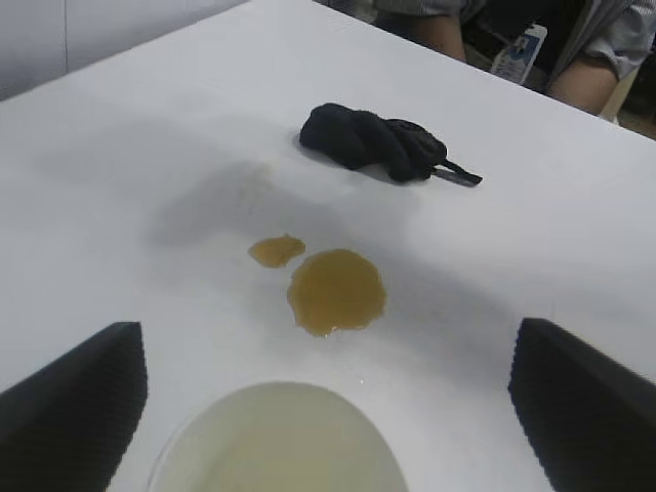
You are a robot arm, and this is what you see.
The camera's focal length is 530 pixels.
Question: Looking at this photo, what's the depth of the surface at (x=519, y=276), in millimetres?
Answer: around 364 millimetres

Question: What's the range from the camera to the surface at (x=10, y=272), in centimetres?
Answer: around 24.8 centimetres

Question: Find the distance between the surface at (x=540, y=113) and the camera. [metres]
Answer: around 0.607 metres

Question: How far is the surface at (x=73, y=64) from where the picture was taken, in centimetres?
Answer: around 42.7 centimetres

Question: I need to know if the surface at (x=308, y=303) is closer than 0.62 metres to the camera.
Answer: yes

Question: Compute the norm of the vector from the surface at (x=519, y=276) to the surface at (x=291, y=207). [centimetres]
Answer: around 16.2 centimetres

